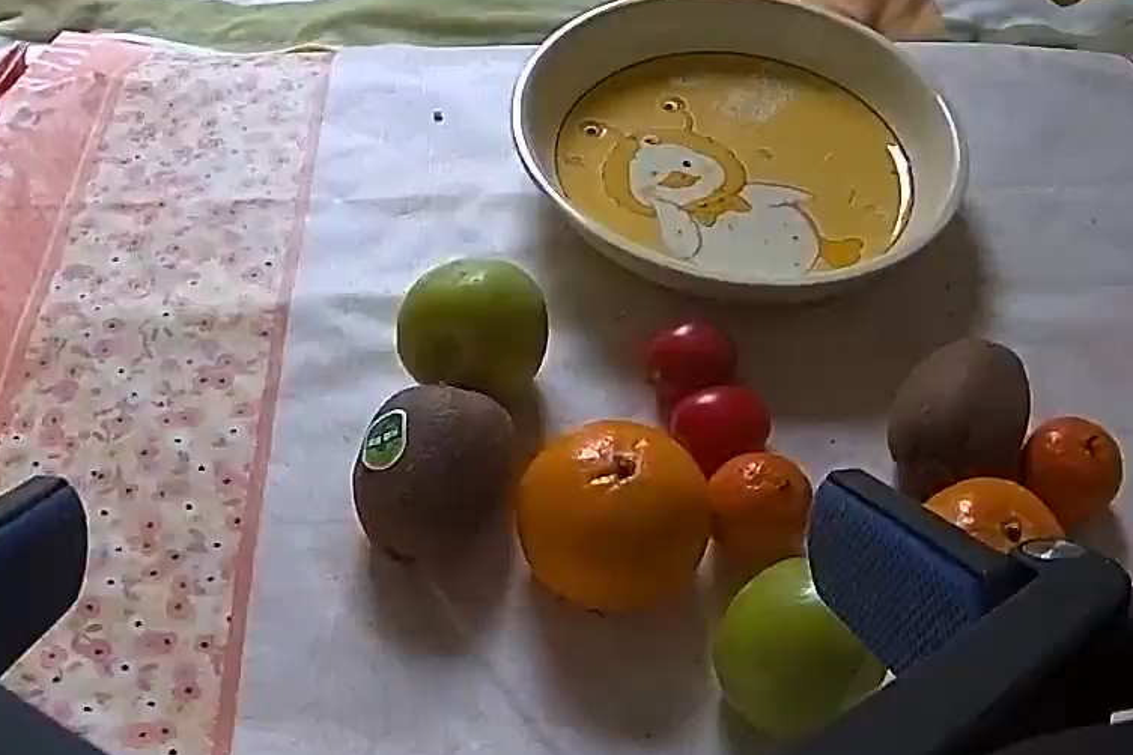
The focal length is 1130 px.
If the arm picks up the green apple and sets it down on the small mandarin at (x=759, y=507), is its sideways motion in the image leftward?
No.
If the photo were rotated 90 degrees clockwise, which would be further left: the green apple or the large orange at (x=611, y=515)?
The large orange.
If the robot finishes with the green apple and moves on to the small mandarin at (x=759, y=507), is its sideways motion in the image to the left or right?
Right.
